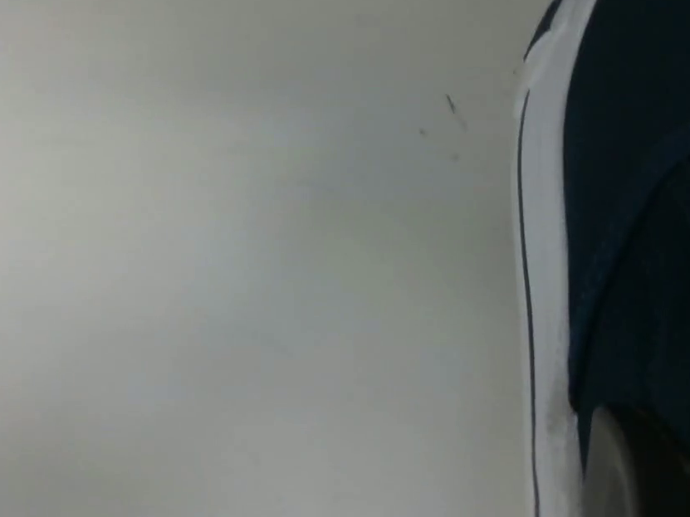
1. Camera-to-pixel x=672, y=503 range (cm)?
8.6 centimetres
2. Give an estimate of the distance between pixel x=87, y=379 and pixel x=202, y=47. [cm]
12.7 centimetres
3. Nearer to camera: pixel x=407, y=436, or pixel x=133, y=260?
pixel x=407, y=436
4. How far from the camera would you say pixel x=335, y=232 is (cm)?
24.6 centimetres
